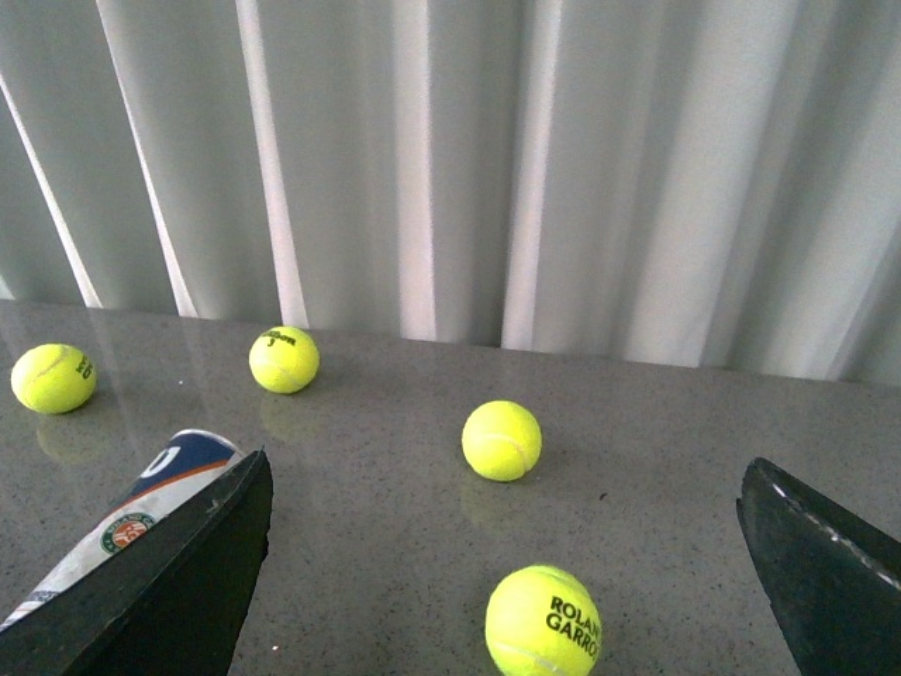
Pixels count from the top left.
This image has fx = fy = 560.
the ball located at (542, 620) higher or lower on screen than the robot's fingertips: Lower
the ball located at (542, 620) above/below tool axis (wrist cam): Down: 0.211 m
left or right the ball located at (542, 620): Right
